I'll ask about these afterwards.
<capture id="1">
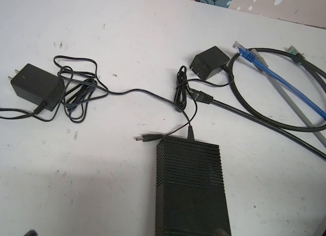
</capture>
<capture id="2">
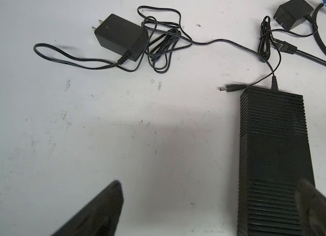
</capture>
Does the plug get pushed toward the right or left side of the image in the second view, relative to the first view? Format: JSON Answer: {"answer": "right"}
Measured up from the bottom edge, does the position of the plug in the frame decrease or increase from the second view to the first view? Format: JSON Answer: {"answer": "decrease"}
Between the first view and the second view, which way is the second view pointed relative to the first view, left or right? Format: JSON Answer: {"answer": "left"}
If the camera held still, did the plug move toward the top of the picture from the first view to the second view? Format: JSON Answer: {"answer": "yes"}
